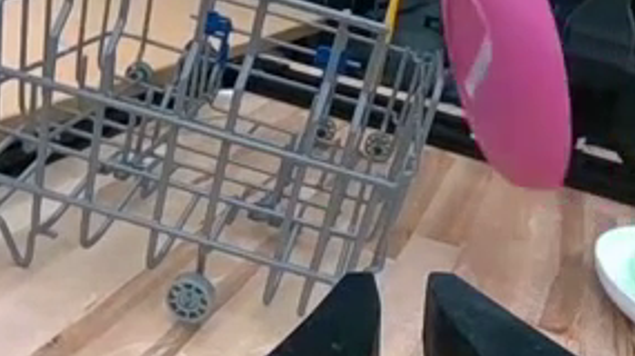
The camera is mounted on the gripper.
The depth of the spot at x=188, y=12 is 44.1in.
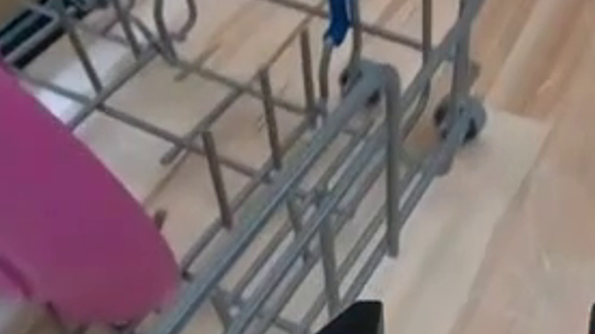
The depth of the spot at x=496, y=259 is 12.0in.
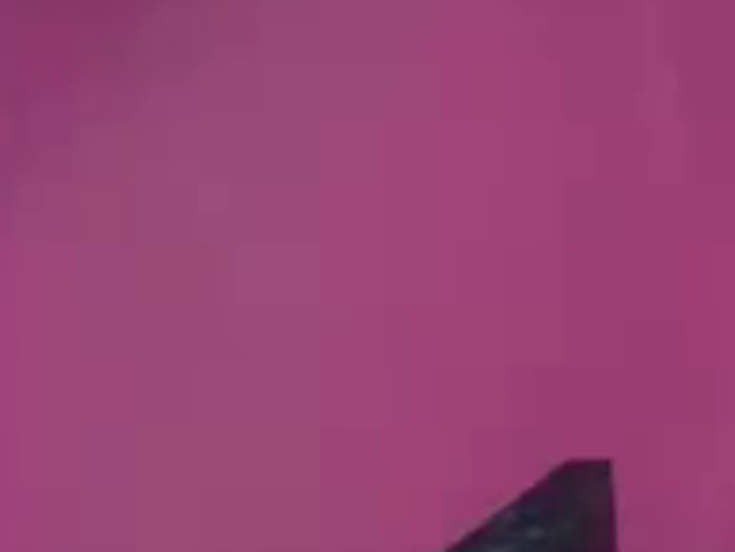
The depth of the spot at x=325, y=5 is 6.6in.
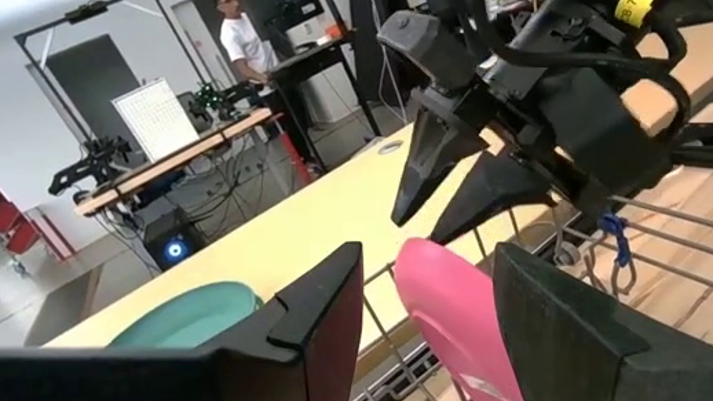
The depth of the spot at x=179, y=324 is 27.9in.
